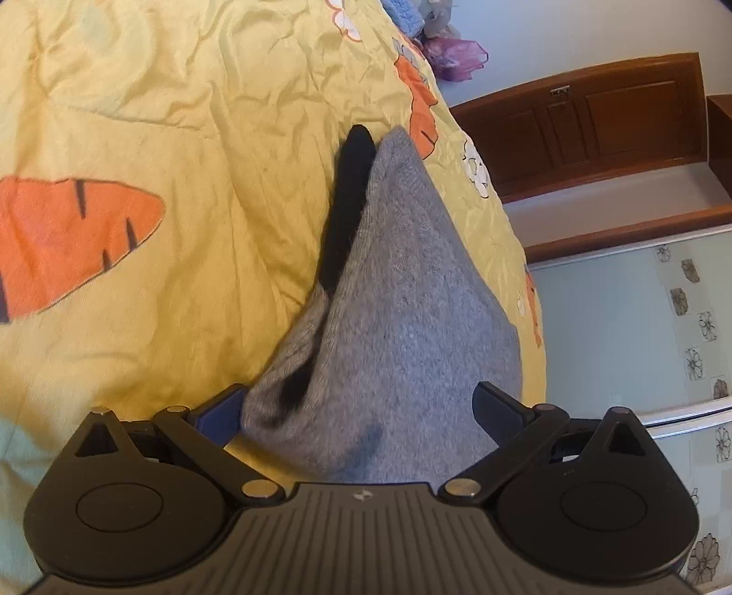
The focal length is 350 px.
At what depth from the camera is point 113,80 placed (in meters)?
0.093

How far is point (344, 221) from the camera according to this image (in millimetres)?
199

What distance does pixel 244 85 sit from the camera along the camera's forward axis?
0.153 m

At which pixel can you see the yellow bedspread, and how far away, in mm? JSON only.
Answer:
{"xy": [183, 112], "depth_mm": 123}

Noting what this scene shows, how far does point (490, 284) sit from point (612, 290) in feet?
3.480

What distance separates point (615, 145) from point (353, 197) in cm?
256.1

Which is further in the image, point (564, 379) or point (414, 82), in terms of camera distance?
point (564, 379)

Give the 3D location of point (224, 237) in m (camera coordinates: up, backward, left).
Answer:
(0.026, -0.138, 0.060)

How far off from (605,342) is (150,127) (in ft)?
4.560

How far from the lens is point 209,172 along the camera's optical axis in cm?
13.5

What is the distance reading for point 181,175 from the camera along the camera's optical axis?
0.122 meters

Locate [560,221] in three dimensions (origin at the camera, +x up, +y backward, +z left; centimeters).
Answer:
(53.5, -212.5, -136.3)

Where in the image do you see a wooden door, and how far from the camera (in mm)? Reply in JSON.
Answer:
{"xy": [598, 117], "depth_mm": 1670}

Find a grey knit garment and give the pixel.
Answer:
[395, 297]

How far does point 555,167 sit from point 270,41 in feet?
8.292

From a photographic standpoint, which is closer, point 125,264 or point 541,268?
point 125,264

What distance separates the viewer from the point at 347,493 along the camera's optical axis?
2.35 inches

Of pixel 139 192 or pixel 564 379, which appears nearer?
pixel 139 192

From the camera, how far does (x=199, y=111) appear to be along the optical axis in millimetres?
131

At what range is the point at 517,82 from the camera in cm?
171.4
